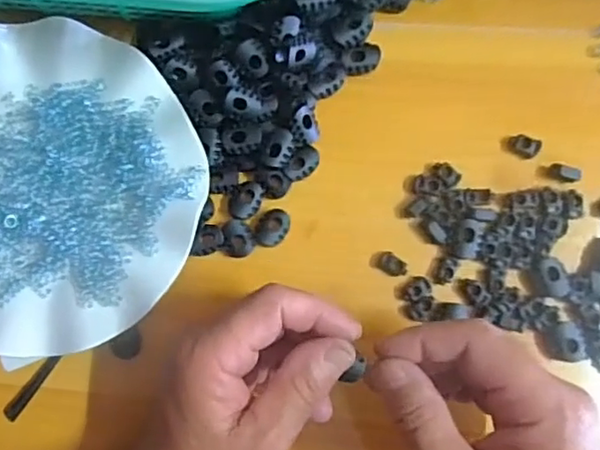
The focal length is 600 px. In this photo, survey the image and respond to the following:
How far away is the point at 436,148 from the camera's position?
368 millimetres

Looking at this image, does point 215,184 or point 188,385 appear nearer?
point 188,385

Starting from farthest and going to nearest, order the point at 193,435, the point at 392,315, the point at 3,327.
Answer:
the point at 392,315, the point at 3,327, the point at 193,435

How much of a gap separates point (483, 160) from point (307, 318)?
153mm

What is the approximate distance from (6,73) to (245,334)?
207 mm

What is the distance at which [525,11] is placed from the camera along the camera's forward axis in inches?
15.13

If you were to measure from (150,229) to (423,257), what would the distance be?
0.501ft

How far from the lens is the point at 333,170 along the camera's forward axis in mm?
355

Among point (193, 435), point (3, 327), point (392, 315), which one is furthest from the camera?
point (392, 315)

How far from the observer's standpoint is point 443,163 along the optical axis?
36.4 cm

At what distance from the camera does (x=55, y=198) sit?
322mm

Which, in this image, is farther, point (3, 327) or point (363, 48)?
point (363, 48)

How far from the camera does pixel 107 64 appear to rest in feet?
1.08

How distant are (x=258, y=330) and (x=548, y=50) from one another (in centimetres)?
23.2

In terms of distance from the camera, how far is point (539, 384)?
26.4 centimetres

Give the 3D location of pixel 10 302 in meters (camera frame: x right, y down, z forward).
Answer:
(-0.163, 0.043, 0.311)

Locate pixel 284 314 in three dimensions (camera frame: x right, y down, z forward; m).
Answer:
(-0.008, 0.041, 0.274)

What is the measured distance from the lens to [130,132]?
32.8 centimetres

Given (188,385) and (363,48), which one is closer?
(188,385)

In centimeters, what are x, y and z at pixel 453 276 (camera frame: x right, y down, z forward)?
(8.1, 3.0, 35.7)

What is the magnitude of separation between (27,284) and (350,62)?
0.723 feet

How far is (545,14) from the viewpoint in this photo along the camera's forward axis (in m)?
0.39

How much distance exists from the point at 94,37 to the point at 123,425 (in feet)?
0.72
